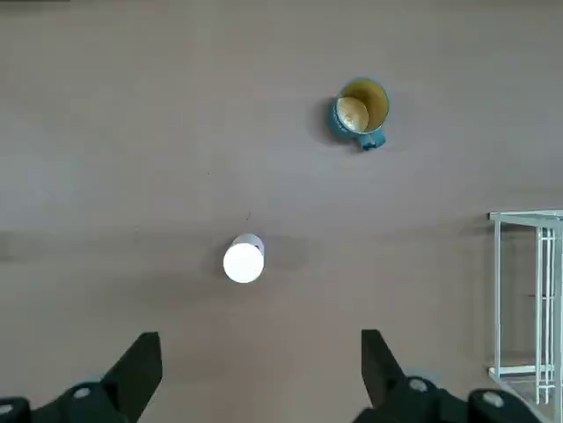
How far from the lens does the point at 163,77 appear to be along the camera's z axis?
1.879 feet

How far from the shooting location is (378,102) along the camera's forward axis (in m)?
0.528

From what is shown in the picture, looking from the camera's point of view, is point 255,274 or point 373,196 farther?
point 373,196

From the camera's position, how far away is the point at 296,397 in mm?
619

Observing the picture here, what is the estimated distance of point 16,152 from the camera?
1.876 ft

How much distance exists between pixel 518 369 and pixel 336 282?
381mm

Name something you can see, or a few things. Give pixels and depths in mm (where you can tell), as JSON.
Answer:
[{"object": "blue mug", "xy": [356, 113], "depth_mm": 581}, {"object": "wire rack", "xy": [528, 291]}, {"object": "white lid", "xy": [244, 263], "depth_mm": 491}]

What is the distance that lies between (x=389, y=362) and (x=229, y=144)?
1.702 ft

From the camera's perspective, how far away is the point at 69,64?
56.5 centimetres

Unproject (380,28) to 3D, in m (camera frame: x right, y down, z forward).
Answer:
(0.168, -0.316, 0.581)

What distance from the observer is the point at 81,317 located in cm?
59.6

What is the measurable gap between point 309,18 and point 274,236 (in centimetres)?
37.6

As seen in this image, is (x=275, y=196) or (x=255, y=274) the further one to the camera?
(x=275, y=196)

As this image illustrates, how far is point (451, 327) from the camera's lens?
620 millimetres

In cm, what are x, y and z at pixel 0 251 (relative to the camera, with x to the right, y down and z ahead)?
(-48.6, 6.6, 58.3)

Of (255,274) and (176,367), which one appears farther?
(176,367)

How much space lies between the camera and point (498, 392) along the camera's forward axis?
0.090 meters

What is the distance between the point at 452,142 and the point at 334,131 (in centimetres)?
21.3
